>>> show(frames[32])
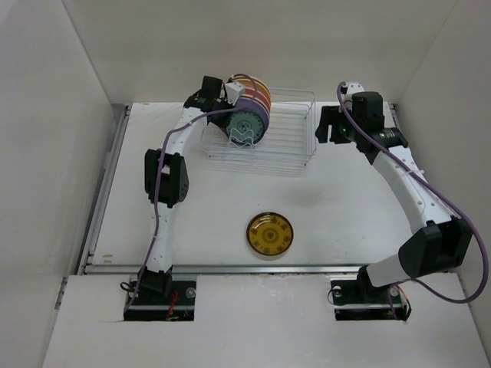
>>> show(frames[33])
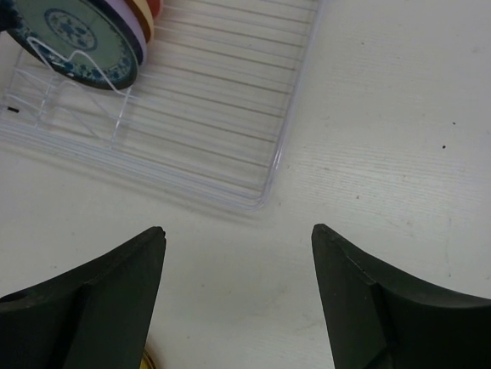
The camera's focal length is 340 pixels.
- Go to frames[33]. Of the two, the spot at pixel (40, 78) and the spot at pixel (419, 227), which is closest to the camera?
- The spot at pixel (419, 227), I think.
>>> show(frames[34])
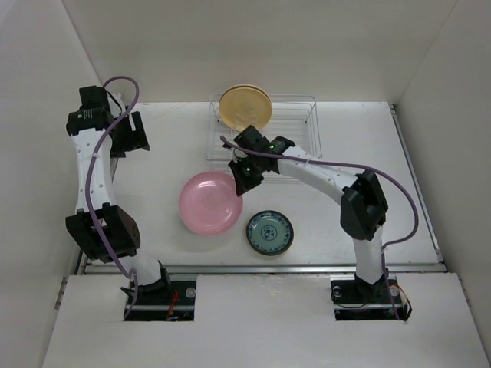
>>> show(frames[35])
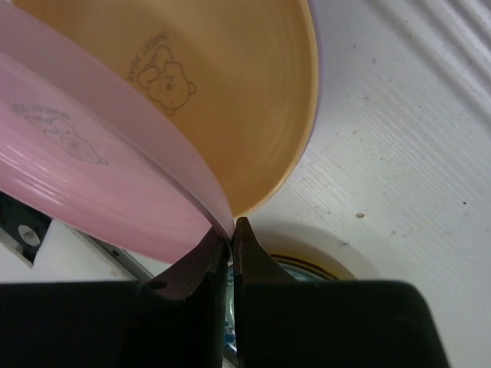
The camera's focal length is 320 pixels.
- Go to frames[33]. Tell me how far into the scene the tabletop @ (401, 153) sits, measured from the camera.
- It's roughly 36.2 cm from the lens.
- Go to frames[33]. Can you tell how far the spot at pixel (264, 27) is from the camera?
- Estimated at 40.3 cm.
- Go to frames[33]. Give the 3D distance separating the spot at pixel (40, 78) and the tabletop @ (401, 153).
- Approximately 46.5 cm.
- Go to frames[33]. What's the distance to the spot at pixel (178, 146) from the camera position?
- The camera is 40.7 cm from the spot at pixel (178, 146).
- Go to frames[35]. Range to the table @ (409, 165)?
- Approximately 18.6 cm.
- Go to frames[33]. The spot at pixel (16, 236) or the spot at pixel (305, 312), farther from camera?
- The spot at pixel (16, 236).
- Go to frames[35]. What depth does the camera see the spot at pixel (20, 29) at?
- 7.5 cm.
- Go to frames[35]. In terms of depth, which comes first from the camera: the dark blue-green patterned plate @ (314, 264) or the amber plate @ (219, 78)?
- It's the amber plate.
